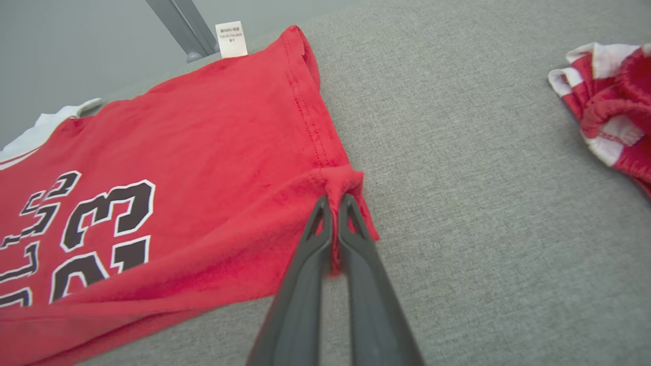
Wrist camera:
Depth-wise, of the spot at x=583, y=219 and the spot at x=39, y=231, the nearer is the spot at x=583, y=219.
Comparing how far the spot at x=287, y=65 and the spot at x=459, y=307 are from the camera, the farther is the spot at x=287, y=65.
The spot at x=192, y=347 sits 5.3 inches from the camera.
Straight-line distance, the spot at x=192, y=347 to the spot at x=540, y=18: 13.7 inches.
